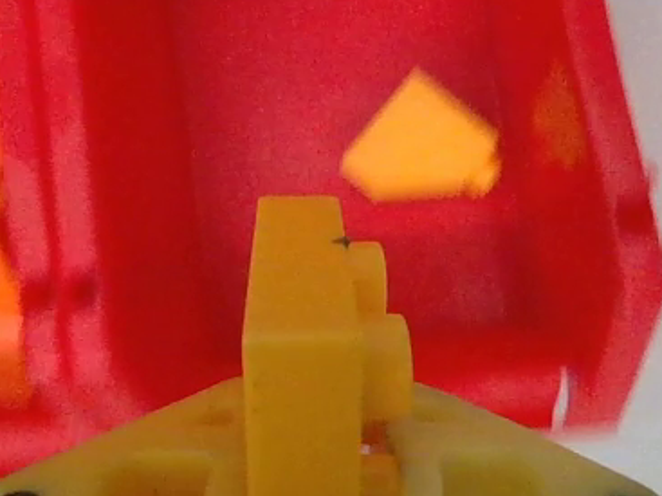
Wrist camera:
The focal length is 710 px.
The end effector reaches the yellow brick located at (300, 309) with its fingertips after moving 2 mm left, 34 mm up and 21 mm back.
